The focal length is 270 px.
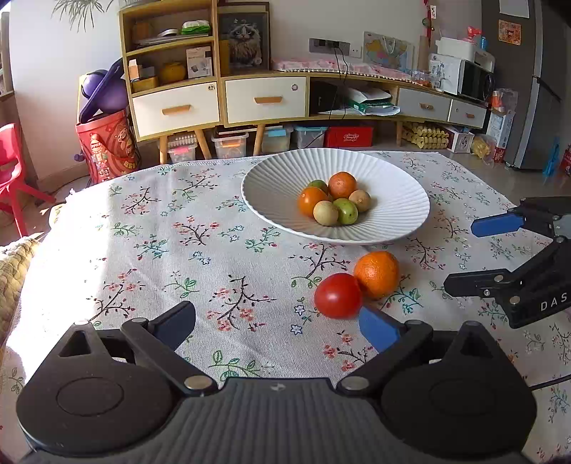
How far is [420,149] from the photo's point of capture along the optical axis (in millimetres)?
1415

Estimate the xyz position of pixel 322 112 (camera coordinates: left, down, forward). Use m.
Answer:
(-0.214, -0.633, 1.161)

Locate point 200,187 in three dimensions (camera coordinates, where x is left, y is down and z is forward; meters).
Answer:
(0.106, -0.078, 0.352)

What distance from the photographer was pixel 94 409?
4.2cm

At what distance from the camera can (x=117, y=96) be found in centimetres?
83.8

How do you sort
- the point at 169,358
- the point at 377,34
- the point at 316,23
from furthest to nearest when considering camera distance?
the point at 377,34 > the point at 316,23 > the point at 169,358

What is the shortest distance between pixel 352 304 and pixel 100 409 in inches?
6.82

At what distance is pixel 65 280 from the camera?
213 mm

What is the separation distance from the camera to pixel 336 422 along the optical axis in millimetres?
47

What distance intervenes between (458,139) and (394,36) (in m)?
0.80

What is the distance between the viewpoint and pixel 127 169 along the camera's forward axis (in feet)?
3.43

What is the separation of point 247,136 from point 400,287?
3.660ft

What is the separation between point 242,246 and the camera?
0.26m

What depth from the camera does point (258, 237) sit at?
27.6 cm

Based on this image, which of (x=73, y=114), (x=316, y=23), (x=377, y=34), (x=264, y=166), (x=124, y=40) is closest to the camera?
(x=264, y=166)

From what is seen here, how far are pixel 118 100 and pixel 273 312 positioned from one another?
1140mm

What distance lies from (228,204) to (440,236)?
0.871 feet

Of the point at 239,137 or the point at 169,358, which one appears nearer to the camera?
the point at 169,358

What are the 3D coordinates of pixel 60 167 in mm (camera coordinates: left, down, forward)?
(1232, -432, 1083)

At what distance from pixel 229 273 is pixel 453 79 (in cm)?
181.1

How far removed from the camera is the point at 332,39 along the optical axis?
111.8cm

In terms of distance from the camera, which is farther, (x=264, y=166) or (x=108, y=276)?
(x=264, y=166)
